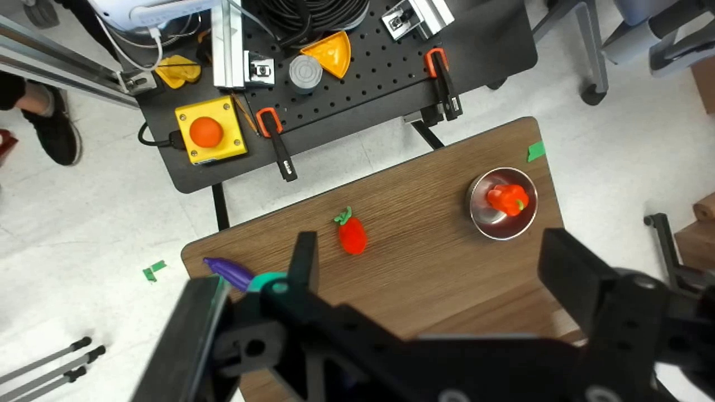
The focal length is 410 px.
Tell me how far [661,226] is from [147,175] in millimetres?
1960

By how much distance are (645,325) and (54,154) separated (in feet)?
4.969

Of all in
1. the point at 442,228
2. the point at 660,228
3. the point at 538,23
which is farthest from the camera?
the point at 660,228

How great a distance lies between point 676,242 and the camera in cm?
174.7

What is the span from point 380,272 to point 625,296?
57.8cm

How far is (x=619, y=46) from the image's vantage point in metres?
0.957

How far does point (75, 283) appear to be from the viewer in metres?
1.337

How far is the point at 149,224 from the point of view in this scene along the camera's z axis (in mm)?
1352

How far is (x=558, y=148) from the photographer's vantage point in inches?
63.17

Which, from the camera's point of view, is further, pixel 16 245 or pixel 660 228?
pixel 660 228

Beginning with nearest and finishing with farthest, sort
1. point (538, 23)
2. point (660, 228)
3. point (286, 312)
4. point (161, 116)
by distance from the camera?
point (286, 312), point (161, 116), point (538, 23), point (660, 228)

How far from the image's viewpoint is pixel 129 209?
1.335 metres

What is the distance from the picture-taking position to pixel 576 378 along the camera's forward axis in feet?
0.251

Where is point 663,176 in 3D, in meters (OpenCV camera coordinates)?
(1.265, -0.110, 1.704)

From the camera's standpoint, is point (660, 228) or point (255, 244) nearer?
point (255, 244)

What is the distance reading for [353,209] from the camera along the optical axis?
660 millimetres

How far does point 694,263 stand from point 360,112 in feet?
5.805

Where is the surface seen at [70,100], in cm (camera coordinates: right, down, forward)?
(-89.1, -31.7, 126.7)

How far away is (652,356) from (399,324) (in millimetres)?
639

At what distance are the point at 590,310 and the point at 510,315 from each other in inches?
25.95

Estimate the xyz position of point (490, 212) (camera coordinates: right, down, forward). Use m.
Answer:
(0.227, 0.017, 0.709)

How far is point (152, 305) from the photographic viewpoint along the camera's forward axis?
4.550 feet
